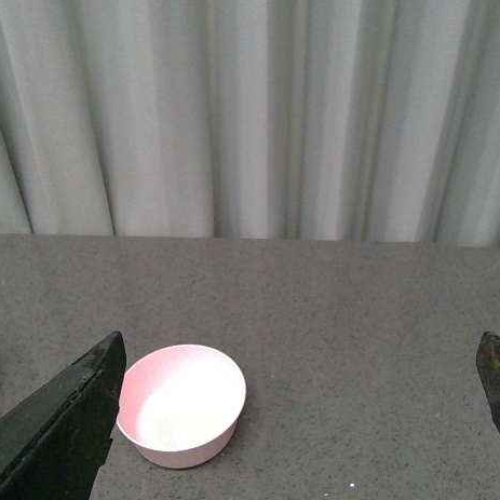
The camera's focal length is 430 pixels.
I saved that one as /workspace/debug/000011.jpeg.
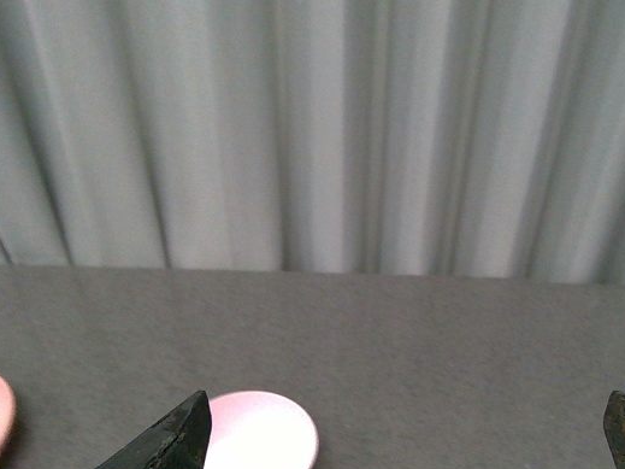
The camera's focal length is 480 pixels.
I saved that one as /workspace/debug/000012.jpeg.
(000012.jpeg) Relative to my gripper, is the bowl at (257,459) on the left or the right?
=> Left
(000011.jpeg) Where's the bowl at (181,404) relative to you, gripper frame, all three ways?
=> 8.6 cm to the left, then 28.9 cm down, then 22.1 cm forward
